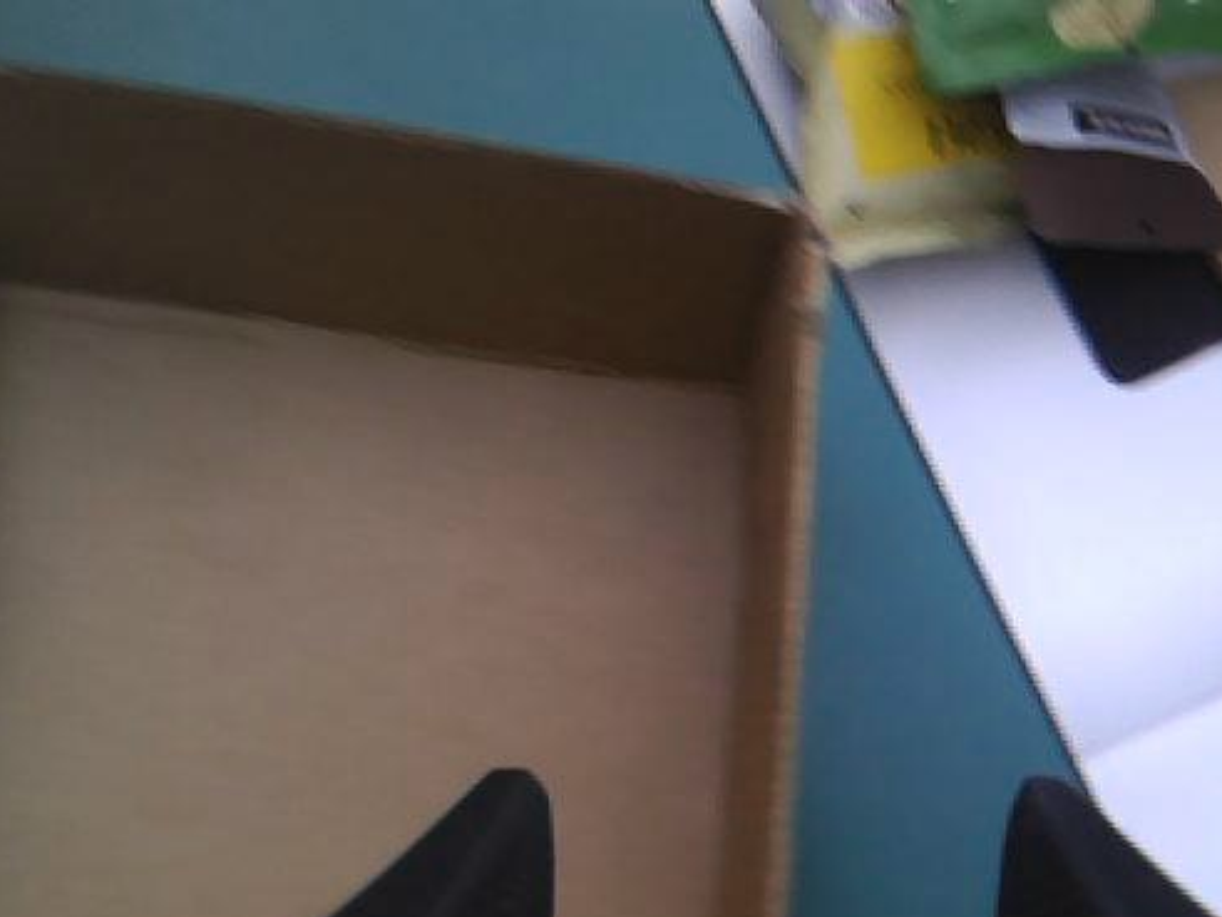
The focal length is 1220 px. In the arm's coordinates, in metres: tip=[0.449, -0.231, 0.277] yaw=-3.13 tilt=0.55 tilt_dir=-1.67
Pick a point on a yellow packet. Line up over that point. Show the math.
Yellow packet: pixel (887, 135)
Going straight down, the gripper lands at: (708, 802)
Offset right in the picture ≈ 0.060 m
Offset up in the picture ≈ 0.227 m
Picture right, in the arm's axes = (cos(yaw), sin(yaw)) = (cos(-3.13), sin(-3.13)) = (-1.000, -0.012)
Picture up, in the arm's axes = (-sin(yaw), cos(yaw)) = (0.012, -1.000)
Move = offset right · picture right + offset up · picture up = 0.060 · (-1.000, -0.012) + 0.227 · (0.012, -1.000) = (-0.057, -0.228) m
New position = tip + move = (0.449, -0.231) + (-0.057, -0.228) = (0.392, -0.459) m
Distance to move = √((-0.057)² + (-0.228)²) = 0.235 m
Lined up already (within 0.02 m)? 0.235 ≥ 0.02, so no
